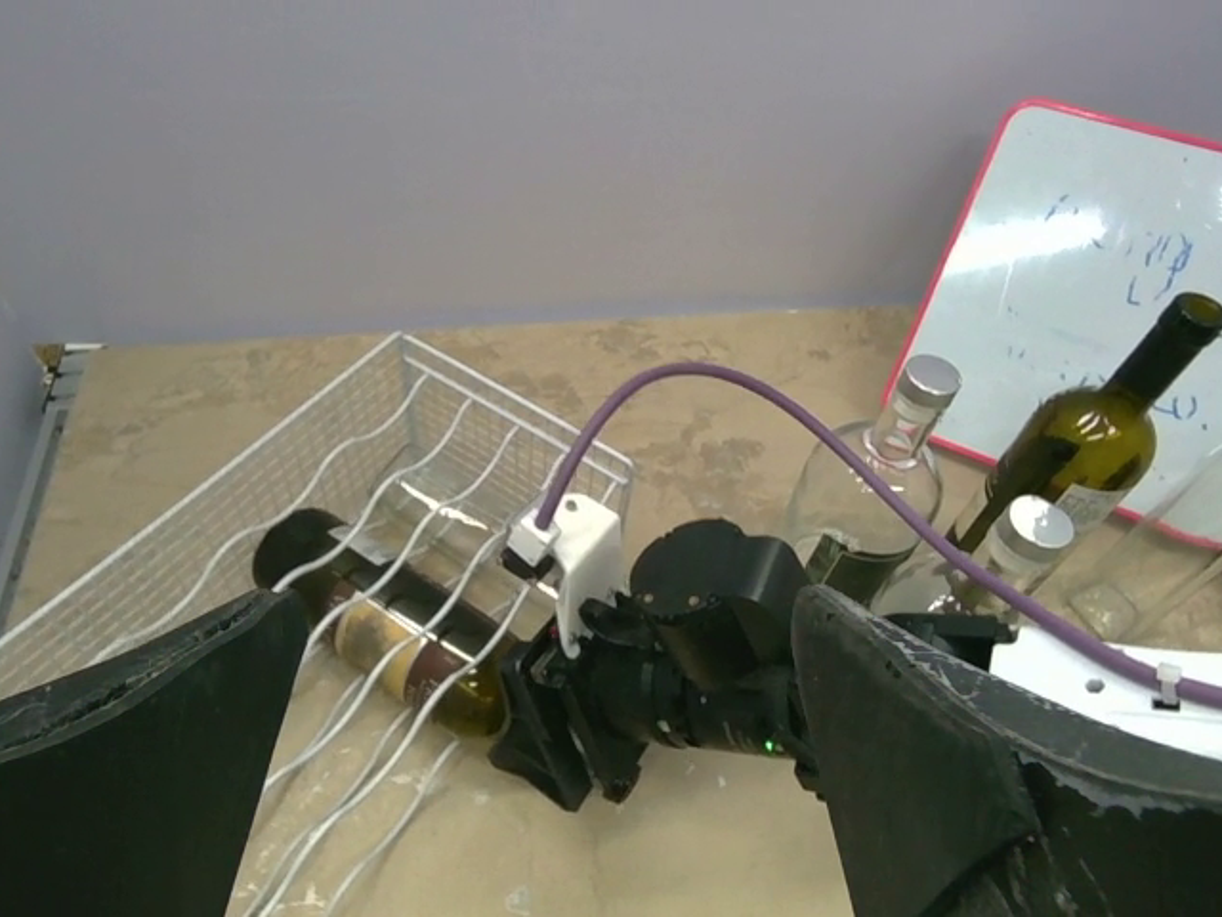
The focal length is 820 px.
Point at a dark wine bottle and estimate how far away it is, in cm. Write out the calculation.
Location: (1077, 459)
Endpoints: (1052, 397), (1146, 468)
Size in the image = √((1146 - 1052)² + (468 - 397)²) = 118 px
Physical size ≈ 7.0 cm
Depth = focal length × physical size / size in the image = 820 × 7.0 / 118 = 48.6 cm
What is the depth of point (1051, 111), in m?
0.68
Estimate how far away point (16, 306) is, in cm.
72.1
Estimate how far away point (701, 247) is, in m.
0.81
